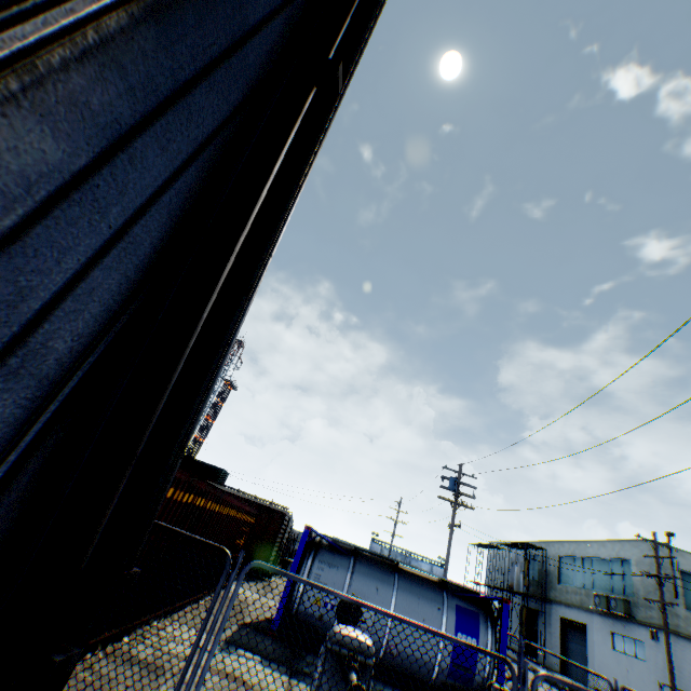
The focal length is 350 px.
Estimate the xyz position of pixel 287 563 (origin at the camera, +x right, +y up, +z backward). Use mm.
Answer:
(-4736, -17838, -28328)

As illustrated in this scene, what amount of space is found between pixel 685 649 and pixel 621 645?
4.03 m

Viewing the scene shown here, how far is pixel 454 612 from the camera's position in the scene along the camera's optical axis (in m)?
10.8

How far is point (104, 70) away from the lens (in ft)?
5.21

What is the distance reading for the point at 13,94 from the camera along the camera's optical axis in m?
1.29

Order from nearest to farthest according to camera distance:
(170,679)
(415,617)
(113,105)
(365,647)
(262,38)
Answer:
1. (113,105)
2. (262,38)
3. (170,679)
4. (365,647)
5. (415,617)

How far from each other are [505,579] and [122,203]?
2034 inches

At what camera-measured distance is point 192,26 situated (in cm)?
200

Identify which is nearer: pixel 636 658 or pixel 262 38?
pixel 262 38

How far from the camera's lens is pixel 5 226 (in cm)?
140

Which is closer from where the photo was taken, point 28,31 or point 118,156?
point 28,31

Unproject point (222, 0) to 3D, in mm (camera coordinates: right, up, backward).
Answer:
(-768, 2161, -2164)

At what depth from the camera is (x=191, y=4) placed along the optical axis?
1945mm

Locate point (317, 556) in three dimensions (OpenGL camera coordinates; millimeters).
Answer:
(-900, -6902, -11297)

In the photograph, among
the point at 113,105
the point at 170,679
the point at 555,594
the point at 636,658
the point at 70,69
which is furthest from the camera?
the point at 555,594

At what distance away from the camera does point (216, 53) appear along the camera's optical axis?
225cm

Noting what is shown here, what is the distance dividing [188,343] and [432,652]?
40.6 feet

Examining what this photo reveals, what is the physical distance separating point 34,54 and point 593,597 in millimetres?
38343

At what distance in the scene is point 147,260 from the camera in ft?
7.27

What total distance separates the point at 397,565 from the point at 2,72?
44.2 ft

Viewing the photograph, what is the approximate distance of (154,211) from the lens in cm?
215

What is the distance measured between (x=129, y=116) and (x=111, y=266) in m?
0.78

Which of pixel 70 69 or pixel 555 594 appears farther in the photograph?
pixel 555 594
